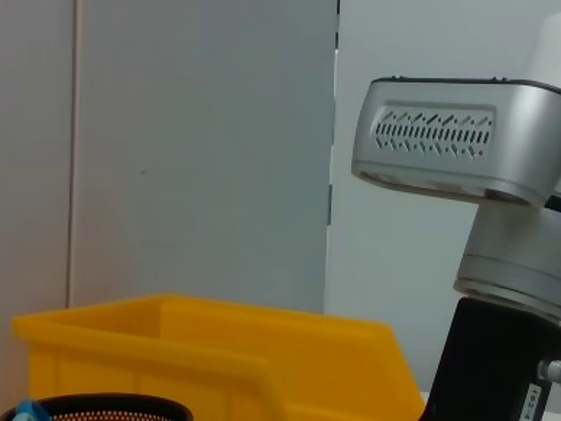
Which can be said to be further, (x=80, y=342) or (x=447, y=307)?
(x=447, y=307)

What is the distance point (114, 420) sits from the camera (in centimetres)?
43.0

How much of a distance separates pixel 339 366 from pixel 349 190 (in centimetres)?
40.6

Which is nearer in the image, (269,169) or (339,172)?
(269,169)

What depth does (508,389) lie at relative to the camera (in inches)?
14.12

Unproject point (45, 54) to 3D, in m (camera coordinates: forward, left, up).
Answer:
(0.573, 0.151, 0.101)

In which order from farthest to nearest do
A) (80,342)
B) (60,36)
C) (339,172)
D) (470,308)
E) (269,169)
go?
(339,172) > (269,169) > (60,36) > (80,342) > (470,308)

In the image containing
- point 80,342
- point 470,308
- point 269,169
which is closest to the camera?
point 470,308

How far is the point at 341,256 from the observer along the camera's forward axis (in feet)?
3.12

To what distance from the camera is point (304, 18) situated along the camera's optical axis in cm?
87.6

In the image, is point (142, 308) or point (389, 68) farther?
point (389, 68)

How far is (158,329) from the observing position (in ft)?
2.08

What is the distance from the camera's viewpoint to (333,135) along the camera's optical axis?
0.95 meters

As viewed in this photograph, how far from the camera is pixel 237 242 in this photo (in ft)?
2.60

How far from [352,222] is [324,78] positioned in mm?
155

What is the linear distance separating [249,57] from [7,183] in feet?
0.99

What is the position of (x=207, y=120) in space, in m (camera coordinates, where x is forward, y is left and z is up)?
(0.736, 0.061, 0.075)

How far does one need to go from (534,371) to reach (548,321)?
0.02 metres

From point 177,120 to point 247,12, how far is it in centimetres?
14.4

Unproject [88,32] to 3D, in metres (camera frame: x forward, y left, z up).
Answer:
(0.607, 0.131, 0.122)

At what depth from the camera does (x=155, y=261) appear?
2.252 ft

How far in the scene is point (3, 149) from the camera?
1.793 ft

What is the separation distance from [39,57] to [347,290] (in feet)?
1.57
